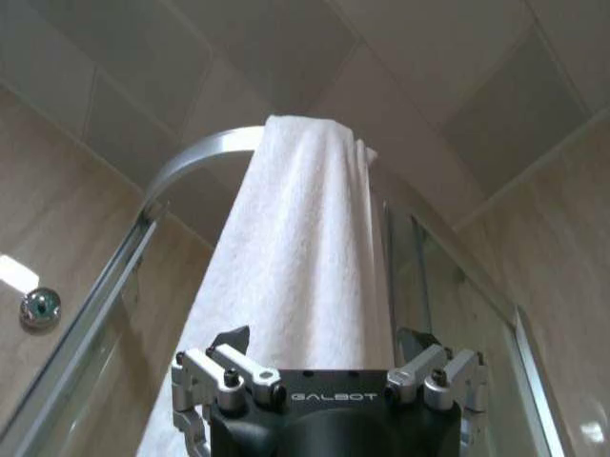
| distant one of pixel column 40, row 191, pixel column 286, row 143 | pixel column 40, row 191 |
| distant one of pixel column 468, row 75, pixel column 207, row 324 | pixel column 468, row 75 |
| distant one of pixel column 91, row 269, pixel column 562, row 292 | pixel column 91, row 269 |
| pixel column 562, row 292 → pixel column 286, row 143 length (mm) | 713 |
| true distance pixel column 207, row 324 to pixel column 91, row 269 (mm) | 913 |
